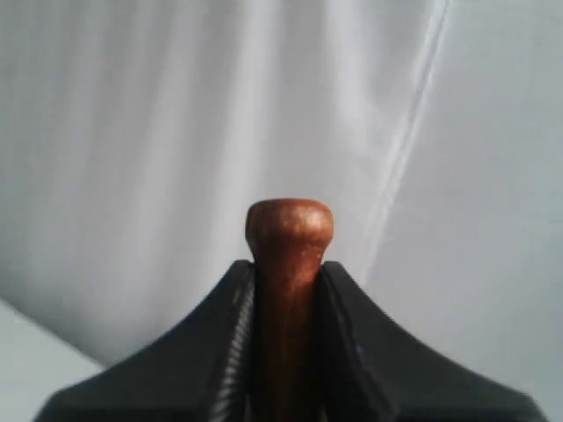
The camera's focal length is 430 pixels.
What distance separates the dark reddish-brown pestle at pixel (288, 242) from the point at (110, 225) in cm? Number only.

70.3

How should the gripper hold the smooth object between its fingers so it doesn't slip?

Firmly, around the narrower part

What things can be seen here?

A reddish-brown rod with a flared end, black gripper fingers and a pale grey backdrop.

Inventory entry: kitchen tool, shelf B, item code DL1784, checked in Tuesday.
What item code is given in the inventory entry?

DL1784

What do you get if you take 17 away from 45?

28

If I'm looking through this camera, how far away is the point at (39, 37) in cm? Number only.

77.2

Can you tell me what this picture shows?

A black gripper holds a smooth, reddish-brown rod with a rounded, wider end in front of a pale grey, softly folded backdrop.

